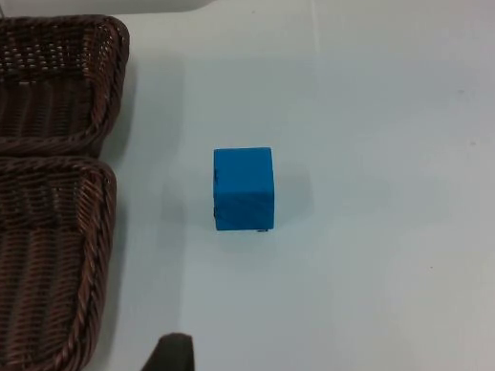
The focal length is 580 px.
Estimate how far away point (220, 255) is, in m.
0.470
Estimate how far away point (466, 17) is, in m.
0.664
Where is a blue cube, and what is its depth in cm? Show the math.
Position in the image: (244, 188)
Edge pixels: (244, 148), (244, 229)
Size in pixels = 229 - 148 = 81 px
Actual size ≈ 6.7 cm
Depth = focal length · actual size / size in pixels = 580 · 6.7 / 81 = 48.0 cm
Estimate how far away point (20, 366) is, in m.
0.358
